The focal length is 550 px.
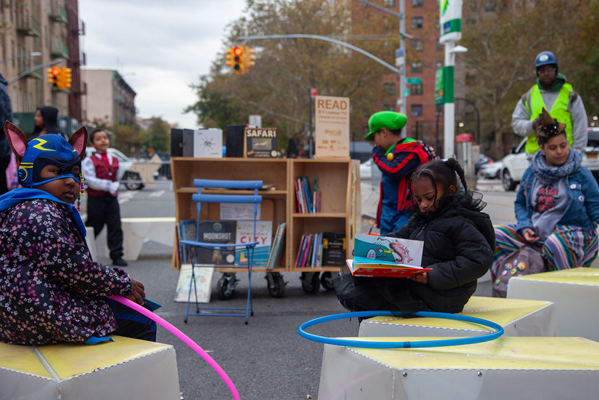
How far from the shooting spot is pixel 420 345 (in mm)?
2348

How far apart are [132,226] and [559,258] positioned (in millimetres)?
5980

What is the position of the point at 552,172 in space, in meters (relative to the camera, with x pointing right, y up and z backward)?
(2.16, 0.23, -4.66)

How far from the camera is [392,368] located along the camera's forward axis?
2.13 m

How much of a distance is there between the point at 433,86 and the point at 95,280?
2770 inches

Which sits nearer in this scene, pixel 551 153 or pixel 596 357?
pixel 596 357

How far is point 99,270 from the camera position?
8.18 ft

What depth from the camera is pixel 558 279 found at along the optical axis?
3.81 metres

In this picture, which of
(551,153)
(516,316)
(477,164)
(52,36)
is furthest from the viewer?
(52,36)

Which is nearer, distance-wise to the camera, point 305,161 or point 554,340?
point 554,340

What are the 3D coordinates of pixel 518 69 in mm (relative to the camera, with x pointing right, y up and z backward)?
(16424, 9763, -41000)

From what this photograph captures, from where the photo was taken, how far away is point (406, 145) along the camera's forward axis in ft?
15.7

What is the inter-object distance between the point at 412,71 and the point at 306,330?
5417 cm

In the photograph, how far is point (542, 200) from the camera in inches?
188

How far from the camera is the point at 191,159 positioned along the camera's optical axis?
5.79m

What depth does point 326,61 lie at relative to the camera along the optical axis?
34.0m

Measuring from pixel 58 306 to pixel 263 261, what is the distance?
3.49m

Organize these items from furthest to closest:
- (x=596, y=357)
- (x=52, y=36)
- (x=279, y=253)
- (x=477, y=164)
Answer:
(x=52, y=36) > (x=477, y=164) > (x=279, y=253) > (x=596, y=357)

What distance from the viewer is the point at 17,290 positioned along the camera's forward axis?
2375 mm

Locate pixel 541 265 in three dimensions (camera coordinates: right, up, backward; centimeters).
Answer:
(205, -56, -462)

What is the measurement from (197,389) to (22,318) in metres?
1.44

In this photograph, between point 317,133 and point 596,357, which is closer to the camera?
point 596,357

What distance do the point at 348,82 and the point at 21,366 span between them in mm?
35042
